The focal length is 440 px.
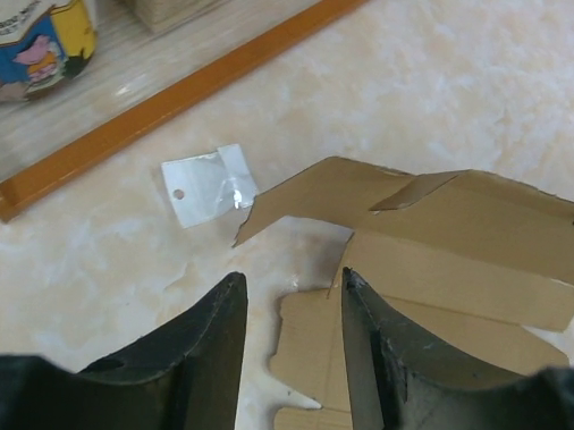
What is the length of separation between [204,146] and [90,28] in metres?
0.111

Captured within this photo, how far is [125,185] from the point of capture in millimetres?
325

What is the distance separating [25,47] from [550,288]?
1.442 ft

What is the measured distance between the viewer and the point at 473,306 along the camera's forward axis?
1.222 feet

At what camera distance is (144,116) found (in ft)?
1.042

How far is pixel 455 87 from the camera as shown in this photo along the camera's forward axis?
0.439 metres

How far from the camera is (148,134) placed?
1.114 ft

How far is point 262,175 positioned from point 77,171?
135mm

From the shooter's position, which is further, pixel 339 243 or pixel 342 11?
pixel 342 11

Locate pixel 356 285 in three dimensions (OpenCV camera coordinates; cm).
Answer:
(2.0, 2.0, 12.6)

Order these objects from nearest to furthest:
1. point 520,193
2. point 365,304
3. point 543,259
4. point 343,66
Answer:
1. point 365,304
2. point 520,193
3. point 543,259
4. point 343,66

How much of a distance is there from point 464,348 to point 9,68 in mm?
380

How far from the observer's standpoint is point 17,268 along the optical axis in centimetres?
29.0

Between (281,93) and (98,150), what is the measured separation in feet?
0.523

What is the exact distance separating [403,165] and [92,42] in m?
0.266

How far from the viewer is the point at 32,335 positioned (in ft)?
0.926

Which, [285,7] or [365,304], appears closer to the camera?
[365,304]

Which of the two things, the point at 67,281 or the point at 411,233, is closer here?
the point at 67,281

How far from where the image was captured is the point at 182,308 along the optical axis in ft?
1.024

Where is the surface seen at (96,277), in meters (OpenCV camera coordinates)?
(-0.130, 0.043, 0.302)

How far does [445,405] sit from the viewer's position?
0.148 feet

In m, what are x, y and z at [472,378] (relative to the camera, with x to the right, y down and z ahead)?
(0.017, 0.015, 0.039)

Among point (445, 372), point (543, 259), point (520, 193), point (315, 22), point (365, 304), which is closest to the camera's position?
point (445, 372)
